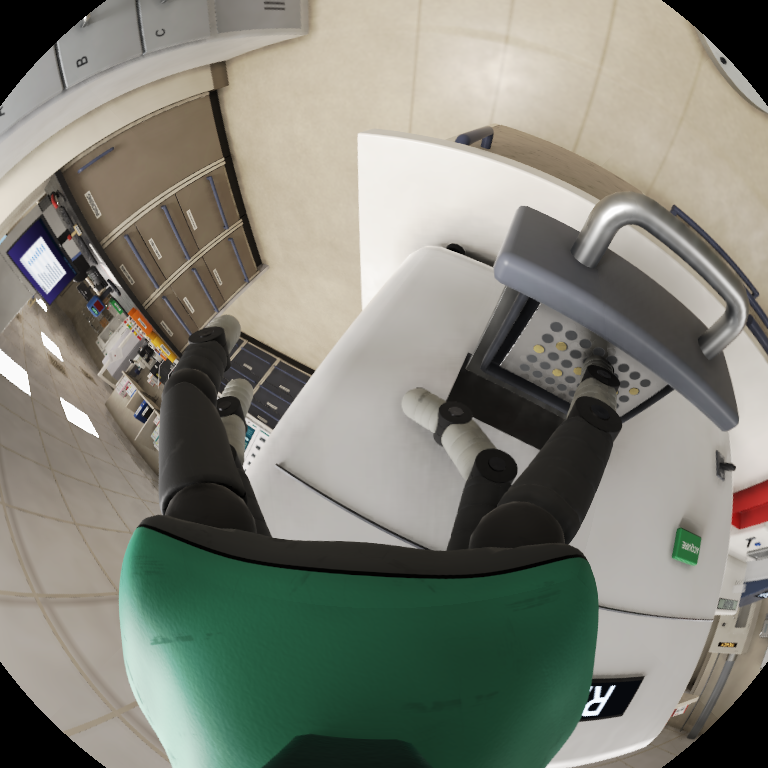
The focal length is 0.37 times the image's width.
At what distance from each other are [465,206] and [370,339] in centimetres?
16.5

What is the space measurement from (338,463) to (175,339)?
6.318ft

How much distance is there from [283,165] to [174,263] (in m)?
0.832

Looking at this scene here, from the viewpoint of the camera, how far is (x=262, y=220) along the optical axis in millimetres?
1608

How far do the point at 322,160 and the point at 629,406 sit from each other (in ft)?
5.000

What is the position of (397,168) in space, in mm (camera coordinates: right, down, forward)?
(13, -207, 220)

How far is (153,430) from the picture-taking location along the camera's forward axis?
3.236 metres

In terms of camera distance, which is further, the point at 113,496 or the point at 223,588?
the point at 113,496

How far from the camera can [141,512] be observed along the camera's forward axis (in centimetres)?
187.9

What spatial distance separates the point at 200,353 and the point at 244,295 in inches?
119.95

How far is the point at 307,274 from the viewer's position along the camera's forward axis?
189.3 cm

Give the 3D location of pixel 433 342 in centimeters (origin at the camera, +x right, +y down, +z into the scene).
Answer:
(3.3, -2.8, 18.8)

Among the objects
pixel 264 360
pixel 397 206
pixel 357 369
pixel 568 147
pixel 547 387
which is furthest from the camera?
pixel 264 360

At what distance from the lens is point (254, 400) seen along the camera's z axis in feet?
9.829

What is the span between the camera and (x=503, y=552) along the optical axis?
0.116 ft

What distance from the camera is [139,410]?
10.409 feet

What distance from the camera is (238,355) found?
327.6 centimetres

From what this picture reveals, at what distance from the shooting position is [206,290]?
1.529 metres

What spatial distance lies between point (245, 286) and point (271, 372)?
4.736 ft

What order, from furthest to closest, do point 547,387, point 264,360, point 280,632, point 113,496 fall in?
point 264,360 > point 113,496 > point 547,387 > point 280,632

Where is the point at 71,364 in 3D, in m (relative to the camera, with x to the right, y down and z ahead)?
(-6.331, -0.395, 3.258)

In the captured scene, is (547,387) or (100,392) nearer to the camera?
(547,387)

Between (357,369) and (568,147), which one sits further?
(568,147)
